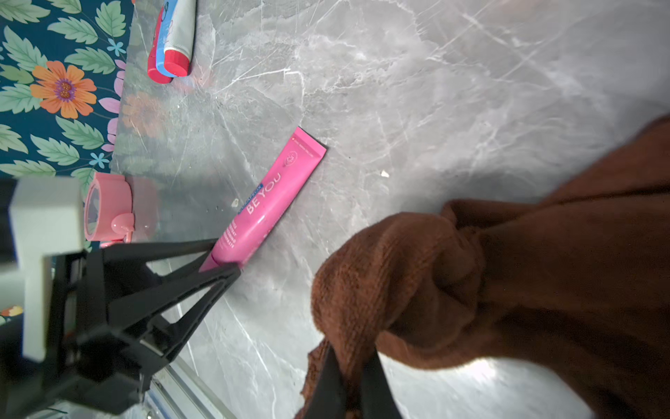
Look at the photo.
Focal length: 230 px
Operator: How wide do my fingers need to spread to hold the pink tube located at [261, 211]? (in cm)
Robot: 3
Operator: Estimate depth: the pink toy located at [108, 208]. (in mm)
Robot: 411
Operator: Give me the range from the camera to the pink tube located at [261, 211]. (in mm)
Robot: 201
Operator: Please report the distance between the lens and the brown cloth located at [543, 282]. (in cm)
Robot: 10
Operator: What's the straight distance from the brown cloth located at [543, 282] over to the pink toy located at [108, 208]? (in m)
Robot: 0.59
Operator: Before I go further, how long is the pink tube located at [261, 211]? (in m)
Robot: 0.13
